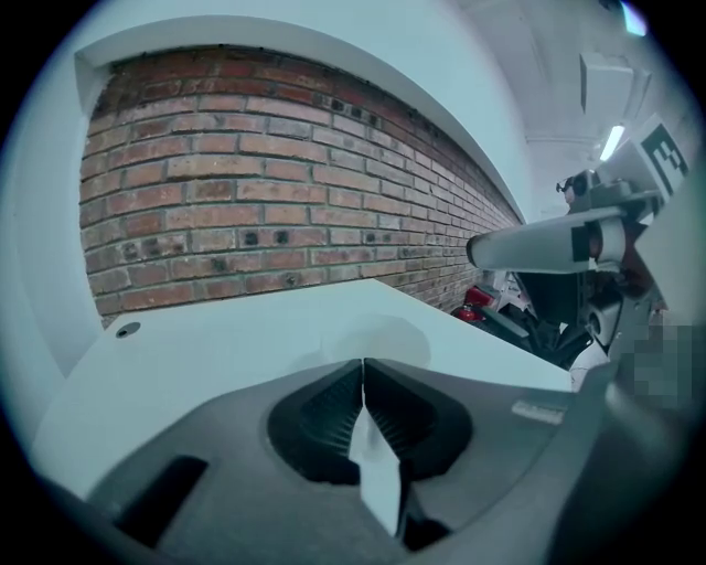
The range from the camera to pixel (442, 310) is 42.1 in.
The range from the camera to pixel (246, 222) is 13.7 in.
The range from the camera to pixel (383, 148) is 18.9 in.
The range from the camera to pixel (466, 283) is 46.7 in.
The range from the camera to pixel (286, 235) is 16.2 in.
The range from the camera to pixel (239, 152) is 11.2 in.
